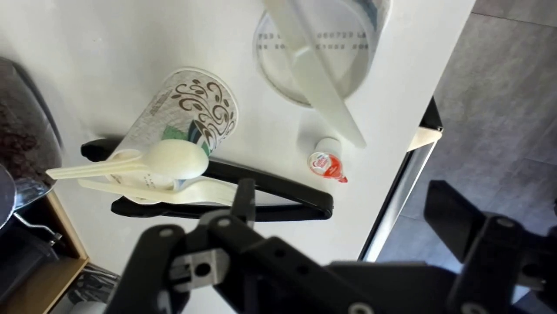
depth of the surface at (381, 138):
0.32 metres
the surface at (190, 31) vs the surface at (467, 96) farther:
the surface at (467, 96)
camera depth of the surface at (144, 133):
0.25 metres
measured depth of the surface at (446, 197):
0.14 metres
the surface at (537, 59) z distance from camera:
1.06 metres
